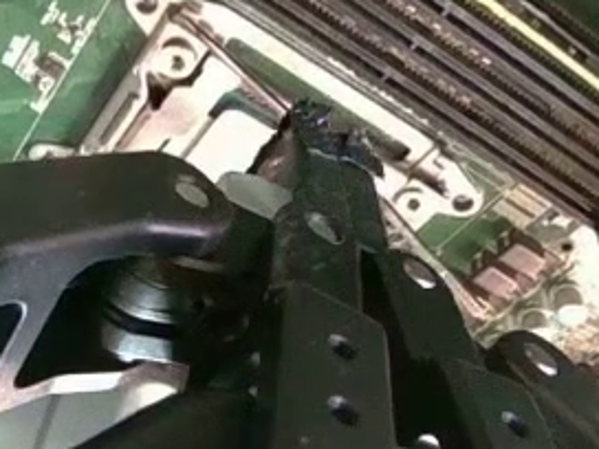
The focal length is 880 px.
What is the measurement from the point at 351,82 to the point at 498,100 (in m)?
0.034

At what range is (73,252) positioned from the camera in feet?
0.303

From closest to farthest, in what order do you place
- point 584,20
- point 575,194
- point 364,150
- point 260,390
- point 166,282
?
point 260,390 < point 166,282 < point 364,150 < point 584,20 < point 575,194

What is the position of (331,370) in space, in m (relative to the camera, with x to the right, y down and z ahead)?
(0.003, 0.014, 0.087)

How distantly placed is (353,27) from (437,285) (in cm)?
8.9

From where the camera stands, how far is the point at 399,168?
21.7 centimetres

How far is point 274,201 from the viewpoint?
131 millimetres

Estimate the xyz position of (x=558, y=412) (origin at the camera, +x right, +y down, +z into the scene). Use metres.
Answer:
(0.031, 0.023, 0.108)

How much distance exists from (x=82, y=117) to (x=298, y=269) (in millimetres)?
127

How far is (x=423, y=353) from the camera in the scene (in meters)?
0.106

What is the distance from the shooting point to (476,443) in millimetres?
88

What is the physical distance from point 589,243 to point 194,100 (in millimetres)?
110

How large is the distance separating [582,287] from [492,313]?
26 mm

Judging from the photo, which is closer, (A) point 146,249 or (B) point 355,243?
(A) point 146,249

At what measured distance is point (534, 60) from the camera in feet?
0.636

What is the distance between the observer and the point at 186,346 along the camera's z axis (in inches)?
4.35

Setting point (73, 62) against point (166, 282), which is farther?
point (73, 62)

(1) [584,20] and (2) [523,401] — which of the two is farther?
(1) [584,20]

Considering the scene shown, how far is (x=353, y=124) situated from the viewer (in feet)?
0.702

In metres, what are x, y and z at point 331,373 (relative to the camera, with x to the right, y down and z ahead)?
(0.003, 0.015, 0.087)

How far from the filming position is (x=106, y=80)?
0.211 m

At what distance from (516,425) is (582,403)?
0.022 metres

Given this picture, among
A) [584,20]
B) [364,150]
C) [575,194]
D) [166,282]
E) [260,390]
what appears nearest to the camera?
[260,390]
